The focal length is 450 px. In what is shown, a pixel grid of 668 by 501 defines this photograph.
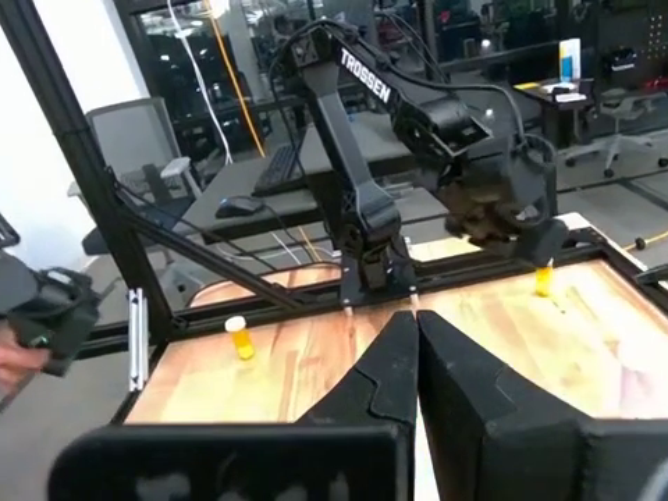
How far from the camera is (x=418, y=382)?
79 mm

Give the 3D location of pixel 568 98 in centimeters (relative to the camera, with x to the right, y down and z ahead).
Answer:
(118.3, -77.0, 216.2)

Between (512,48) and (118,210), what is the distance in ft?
11.534

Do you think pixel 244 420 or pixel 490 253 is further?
pixel 490 253

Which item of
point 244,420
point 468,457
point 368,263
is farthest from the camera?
point 368,263

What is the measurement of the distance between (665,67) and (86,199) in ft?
8.076

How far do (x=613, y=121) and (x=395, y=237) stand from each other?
11.240 ft

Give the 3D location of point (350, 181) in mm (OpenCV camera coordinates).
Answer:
(25, -102, 667)

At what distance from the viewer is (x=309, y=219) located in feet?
3.543

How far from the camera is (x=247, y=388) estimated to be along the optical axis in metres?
0.621

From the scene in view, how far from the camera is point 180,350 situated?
0.749 m

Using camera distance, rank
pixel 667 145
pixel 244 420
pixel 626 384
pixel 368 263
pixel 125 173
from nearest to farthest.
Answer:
pixel 626 384, pixel 244 420, pixel 368 263, pixel 125 173, pixel 667 145

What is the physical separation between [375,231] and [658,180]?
3.017 m

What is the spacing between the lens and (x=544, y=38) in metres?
3.300

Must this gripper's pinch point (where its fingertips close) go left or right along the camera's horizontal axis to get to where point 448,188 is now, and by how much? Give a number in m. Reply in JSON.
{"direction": "right", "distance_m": 0.114}

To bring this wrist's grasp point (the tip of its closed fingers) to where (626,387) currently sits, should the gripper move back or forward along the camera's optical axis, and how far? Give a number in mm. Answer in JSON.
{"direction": "forward", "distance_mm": 138}

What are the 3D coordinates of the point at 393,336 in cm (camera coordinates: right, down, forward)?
(1.2, 1.6, 8.6)

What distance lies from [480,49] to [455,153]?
11.213 ft

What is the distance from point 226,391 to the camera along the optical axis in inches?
24.65

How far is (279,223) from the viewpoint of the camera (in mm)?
1070

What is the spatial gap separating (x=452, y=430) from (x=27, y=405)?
2.691 m

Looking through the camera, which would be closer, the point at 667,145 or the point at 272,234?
the point at 272,234

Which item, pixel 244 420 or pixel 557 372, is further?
pixel 244 420

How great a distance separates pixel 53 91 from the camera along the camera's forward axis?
611 millimetres

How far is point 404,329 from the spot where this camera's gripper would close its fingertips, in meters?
0.019

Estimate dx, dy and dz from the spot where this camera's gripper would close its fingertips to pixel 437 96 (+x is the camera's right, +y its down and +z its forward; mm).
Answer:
(99, -197, 405)

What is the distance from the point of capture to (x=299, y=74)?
616 millimetres
